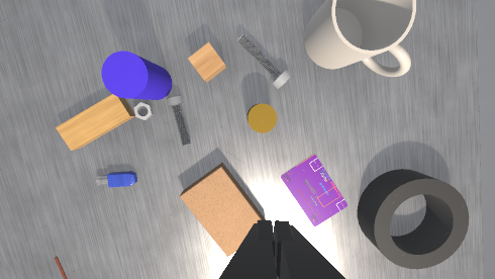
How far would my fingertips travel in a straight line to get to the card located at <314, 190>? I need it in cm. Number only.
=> 24.0
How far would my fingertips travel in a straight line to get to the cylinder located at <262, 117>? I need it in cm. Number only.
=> 18.6
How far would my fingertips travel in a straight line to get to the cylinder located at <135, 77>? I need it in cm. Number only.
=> 19.5
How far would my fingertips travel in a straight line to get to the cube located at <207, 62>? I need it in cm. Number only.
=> 22.9
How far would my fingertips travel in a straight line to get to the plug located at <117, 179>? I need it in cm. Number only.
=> 26.9
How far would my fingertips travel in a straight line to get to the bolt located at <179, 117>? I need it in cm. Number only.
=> 23.3
